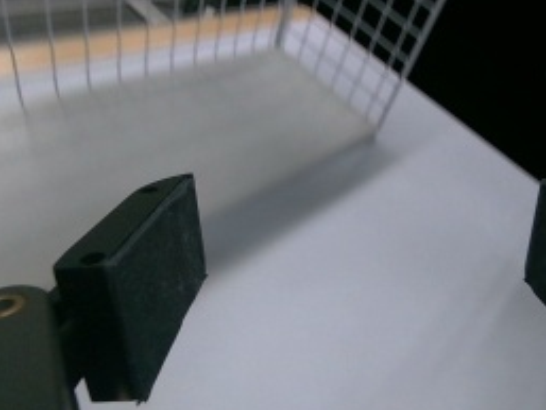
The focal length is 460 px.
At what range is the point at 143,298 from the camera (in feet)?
0.271

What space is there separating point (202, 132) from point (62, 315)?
0.323m

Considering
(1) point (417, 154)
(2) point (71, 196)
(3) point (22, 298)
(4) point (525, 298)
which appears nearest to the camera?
(3) point (22, 298)

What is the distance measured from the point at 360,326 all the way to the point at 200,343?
108 millimetres

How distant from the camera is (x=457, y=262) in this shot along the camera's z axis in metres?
0.382

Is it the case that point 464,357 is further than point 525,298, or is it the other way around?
point 525,298

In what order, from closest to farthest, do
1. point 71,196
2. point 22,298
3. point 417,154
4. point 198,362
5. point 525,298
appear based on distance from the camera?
point 22,298 → point 198,362 → point 71,196 → point 525,298 → point 417,154

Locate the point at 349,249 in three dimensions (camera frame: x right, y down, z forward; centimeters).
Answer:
(6.1, 3.5, 36.1)

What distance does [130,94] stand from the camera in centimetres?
39.9

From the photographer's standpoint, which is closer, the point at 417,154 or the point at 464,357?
the point at 464,357

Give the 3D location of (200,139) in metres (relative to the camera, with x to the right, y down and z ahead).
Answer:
(-0.056, -0.053, 0.384)

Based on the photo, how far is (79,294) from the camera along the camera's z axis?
0.075 meters

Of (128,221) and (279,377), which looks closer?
(128,221)

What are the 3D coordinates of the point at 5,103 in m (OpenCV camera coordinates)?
(-0.188, -0.072, 0.358)

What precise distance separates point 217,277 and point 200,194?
0.212 ft

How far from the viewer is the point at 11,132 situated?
34.0 centimetres

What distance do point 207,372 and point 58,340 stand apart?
0.220m

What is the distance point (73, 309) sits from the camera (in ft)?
0.249

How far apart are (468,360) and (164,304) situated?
294 mm

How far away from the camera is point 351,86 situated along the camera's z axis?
1.664 feet

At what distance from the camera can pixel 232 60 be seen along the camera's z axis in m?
0.476

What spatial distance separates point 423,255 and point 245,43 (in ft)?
0.968

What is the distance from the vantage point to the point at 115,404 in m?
0.250
